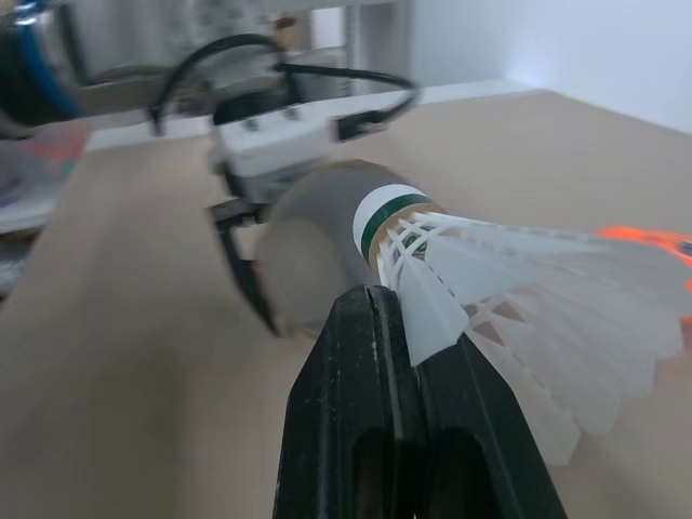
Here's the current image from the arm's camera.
Give the depth of the spot at (x=24, y=94) relative to the camera. (in cm) Tell me briefly.
Answer: About 24 cm.
Who's closer to the camera, the spot at (x=451, y=235) or the spot at (x=448, y=389)? Tell me briefly.
Answer: The nearer one is the spot at (x=448, y=389).
Estimate the distance that separates the spot at (x=448, y=389) and the spot at (x=395, y=240). (in cm) Tell me briefly.
Answer: About 5 cm, straight-line.
Find the distance between the spot at (x=71, y=204) and the spot at (x=24, y=94). (in cm) Tell me briefly.
Answer: Around 20 cm.
What's the distance between the spot at (x=268, y=141) and the spot at (x=451, y=235)? (in cm) Tell me briefly.
Answer: I get 12 cm.
